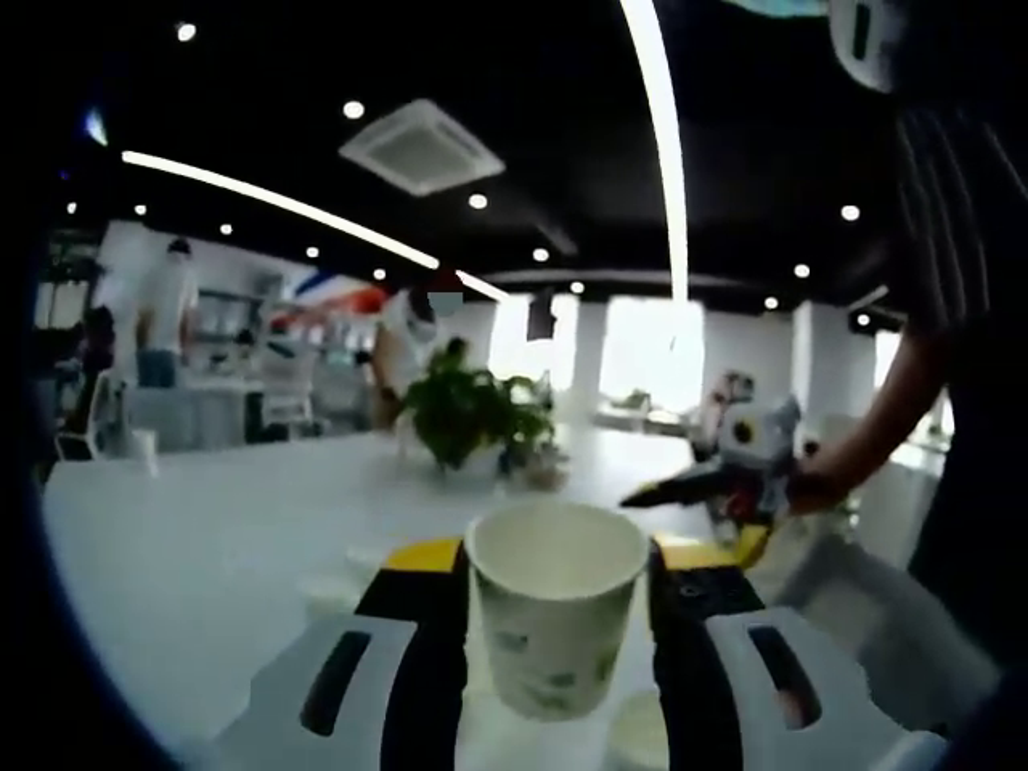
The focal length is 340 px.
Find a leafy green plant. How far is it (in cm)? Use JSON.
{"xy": [466, 410], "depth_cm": 72.3}
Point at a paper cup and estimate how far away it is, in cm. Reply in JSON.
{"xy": [558, 566], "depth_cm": 11.6}
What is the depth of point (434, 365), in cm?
81.2
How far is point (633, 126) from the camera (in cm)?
185.4
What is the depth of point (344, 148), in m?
1.60
